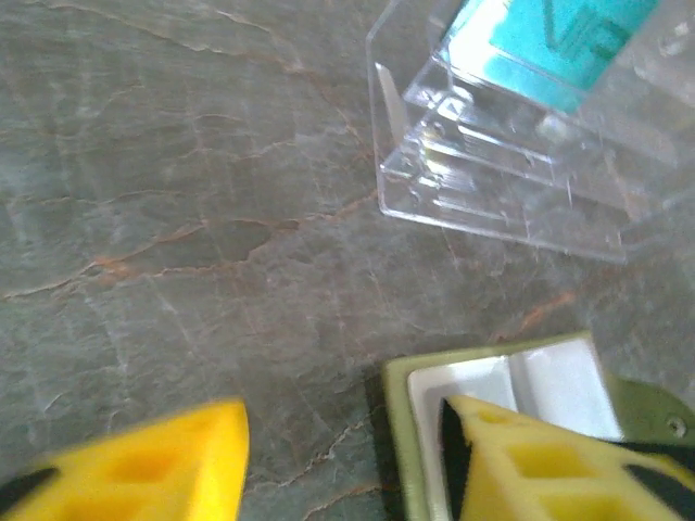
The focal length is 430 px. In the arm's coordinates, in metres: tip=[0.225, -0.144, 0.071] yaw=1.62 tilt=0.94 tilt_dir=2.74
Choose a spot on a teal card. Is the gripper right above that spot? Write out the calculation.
Teal card: pixel (554, 43)
Going straight down, the gripper lands at: (256, 421)
Error right in the picture ~ 0.098 m
Error up in the picture ~ 0.152 m
Picture right, in the arm's axes = (cos(yaw), sin(yaw)) = (cos(1.62), sin(1.62)) = (-0.049, 0.999)
Picture up, in the arm's axes = (-sin(yaw), cos(yaw)) = (-0.999, -0.049)
Move = error right * picture right + error up * picture up = 0.098 * (-0.049, 0.999) + 0.152 * (-0.999, -0.049) = (-0.157, 0.090) m
New position = tip + move = (0.225, -0.144) + (-0.157, 0.090) = (0.068, -0.054) m
Distance to move = sqrt((-0.157)**2 + 0.090**2) = 0.181 m
Lined up (within 0.02 m)? 0.181 >= 0.02, so no
